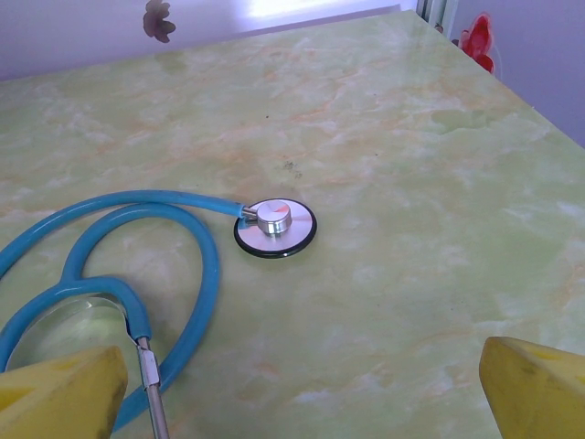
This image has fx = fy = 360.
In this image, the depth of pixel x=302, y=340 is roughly 16.1 cm.
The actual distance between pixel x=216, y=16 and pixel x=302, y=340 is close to 36.9 cm.
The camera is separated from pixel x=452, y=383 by 14.4 cm.
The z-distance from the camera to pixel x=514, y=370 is 8.0 cm.
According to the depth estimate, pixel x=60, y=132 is 28.9 cm from the camera.
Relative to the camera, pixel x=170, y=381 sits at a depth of 15.0 cm.
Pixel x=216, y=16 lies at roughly 38.6 cm from the camera.
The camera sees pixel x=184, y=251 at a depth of 19.8 cm.
